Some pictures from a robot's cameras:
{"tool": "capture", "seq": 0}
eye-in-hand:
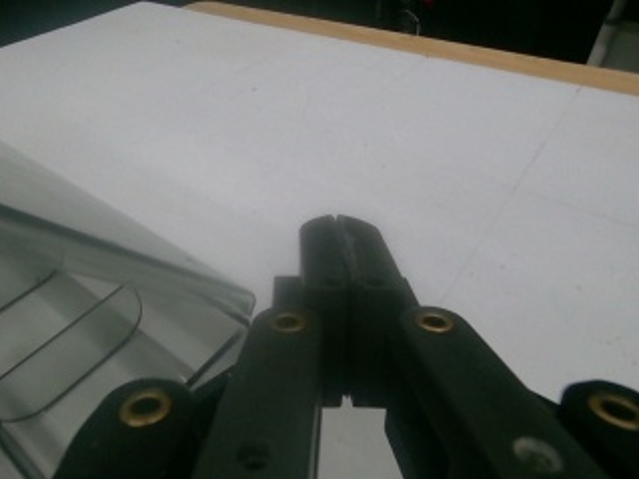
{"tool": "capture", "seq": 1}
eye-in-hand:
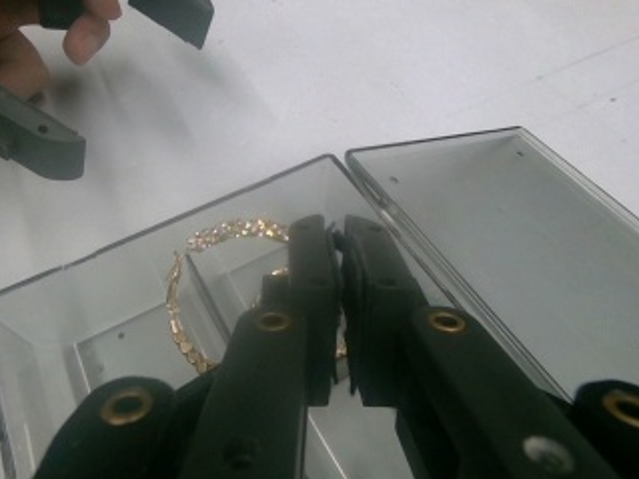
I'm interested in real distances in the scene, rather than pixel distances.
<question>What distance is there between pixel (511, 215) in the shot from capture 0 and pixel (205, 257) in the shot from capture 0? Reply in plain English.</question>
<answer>I get 0.151 metres.</answer>
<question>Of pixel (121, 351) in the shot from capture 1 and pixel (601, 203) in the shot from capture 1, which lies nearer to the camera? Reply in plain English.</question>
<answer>It looks like pixel (121, 351) in the shot from capture 1 is nearer.</answer>
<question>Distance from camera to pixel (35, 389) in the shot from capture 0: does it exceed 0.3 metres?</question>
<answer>No</answer>
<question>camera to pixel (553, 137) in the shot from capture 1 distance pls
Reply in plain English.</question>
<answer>The camera is 0.235 metres from pixel (553, 137) in the shot from capture 1.</answer>
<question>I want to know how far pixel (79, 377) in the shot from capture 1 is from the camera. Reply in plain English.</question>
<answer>It's roughly 0.150 metres from the lens.</answer>
